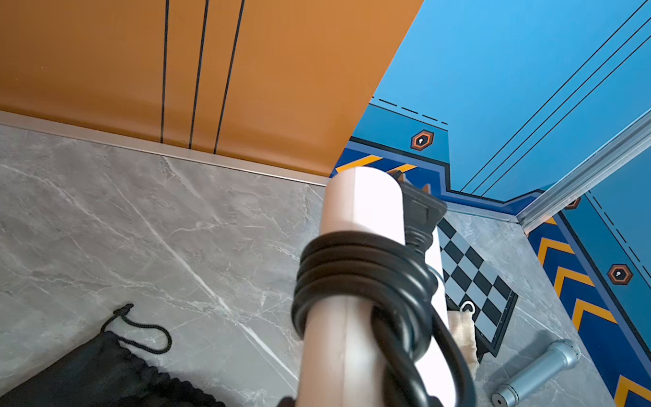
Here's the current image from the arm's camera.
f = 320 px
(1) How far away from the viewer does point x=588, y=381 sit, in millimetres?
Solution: 546
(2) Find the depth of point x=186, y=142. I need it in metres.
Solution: 0.531
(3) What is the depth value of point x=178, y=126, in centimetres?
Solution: 50.8
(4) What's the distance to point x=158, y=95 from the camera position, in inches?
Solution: 18.4
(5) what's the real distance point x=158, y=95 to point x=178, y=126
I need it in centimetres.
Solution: 5.1
